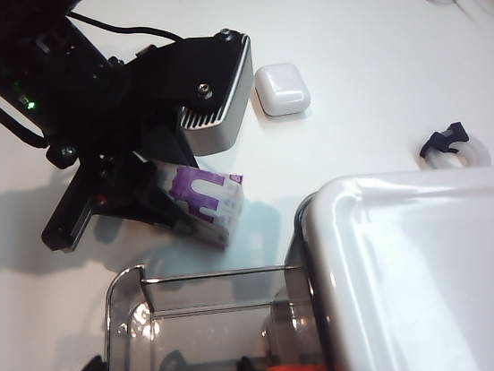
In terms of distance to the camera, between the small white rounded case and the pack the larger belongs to the small white rounded case.
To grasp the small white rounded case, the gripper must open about 45 mm.
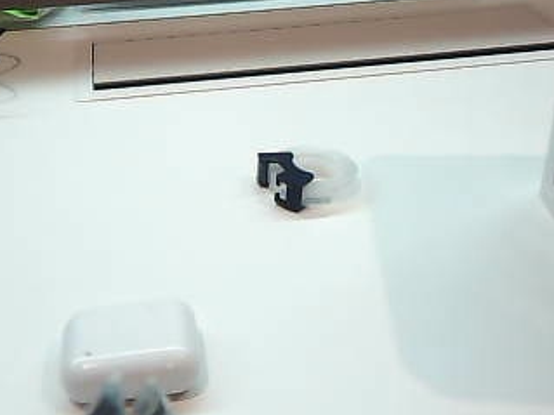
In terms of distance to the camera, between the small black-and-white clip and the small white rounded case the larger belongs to the small black-and-white clip.
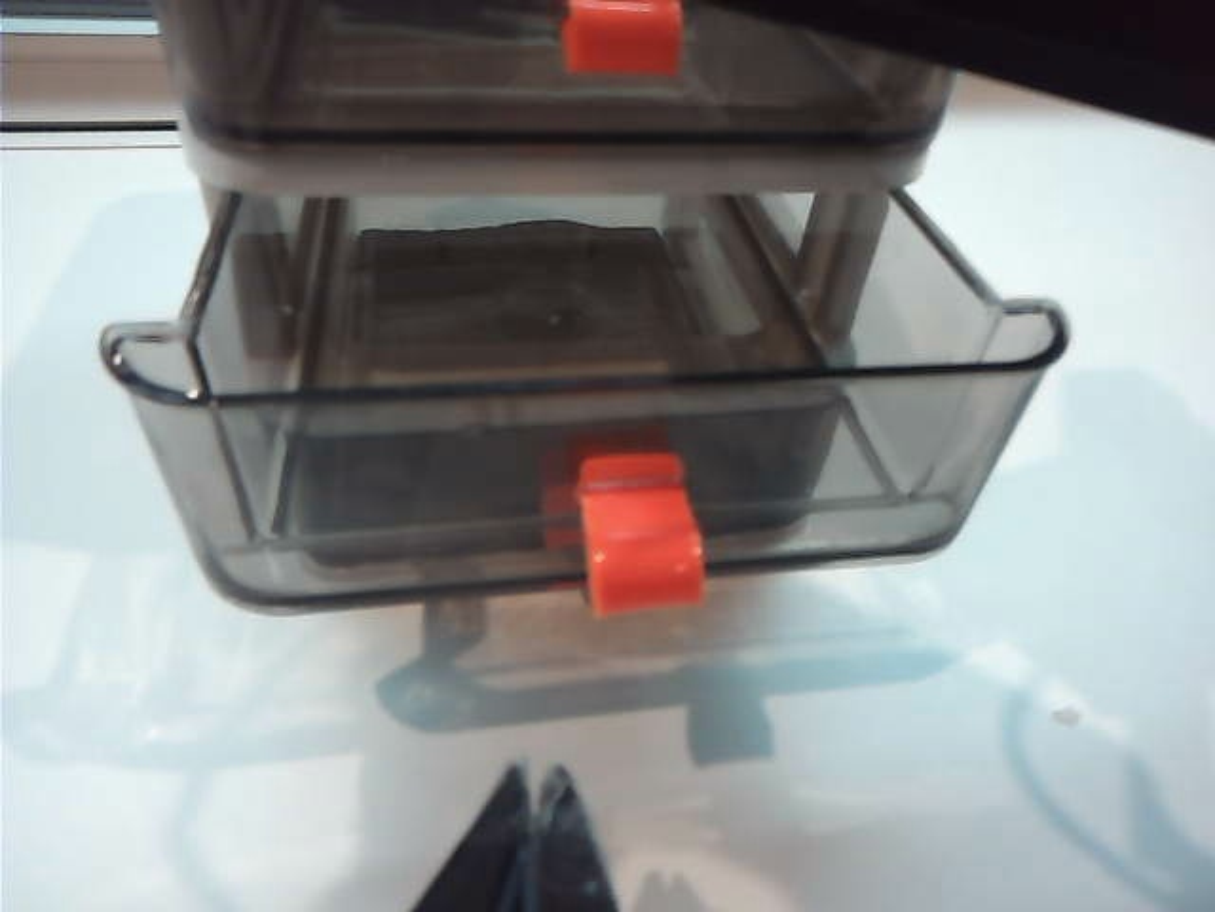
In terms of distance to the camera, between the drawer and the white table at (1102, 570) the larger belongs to the white table.
